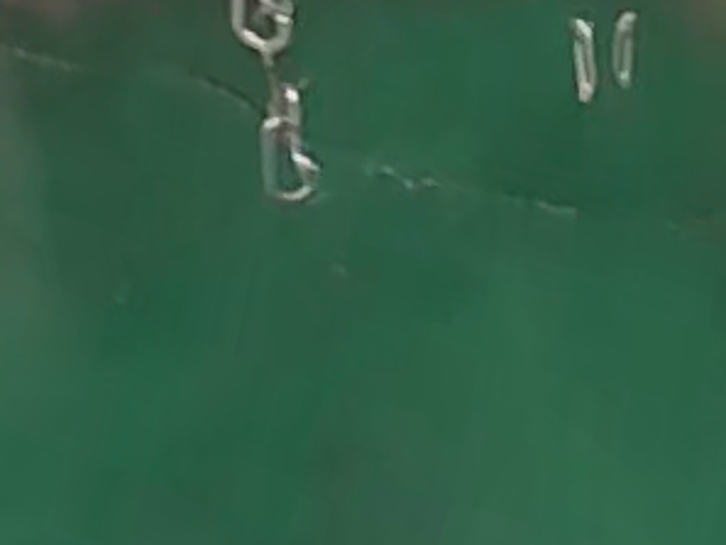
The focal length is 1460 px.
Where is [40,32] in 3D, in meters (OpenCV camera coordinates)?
(-0.418, -0.310, 1.906)

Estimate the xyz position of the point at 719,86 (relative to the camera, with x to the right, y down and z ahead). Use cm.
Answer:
(47.9, -24.9, 196.8)

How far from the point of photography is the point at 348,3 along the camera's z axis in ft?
6.324

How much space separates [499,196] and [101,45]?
0.551 m

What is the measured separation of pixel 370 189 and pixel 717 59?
1.728 feet

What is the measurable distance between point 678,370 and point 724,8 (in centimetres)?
56.7

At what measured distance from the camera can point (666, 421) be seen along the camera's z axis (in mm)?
1820

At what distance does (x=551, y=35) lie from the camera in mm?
1956

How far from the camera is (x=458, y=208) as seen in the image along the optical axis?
1.869 metres

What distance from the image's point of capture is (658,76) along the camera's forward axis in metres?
1.986

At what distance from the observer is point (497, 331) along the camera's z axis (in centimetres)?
189.2

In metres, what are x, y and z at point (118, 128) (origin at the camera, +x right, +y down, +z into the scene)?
(-0.316, -0.187, 1.902)

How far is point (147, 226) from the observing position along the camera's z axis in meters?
1.898

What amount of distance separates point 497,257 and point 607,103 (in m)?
0.275

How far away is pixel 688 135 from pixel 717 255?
210mm

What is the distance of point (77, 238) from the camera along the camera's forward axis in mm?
1904

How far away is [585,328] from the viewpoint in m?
1.851

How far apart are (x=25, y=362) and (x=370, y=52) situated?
599mm
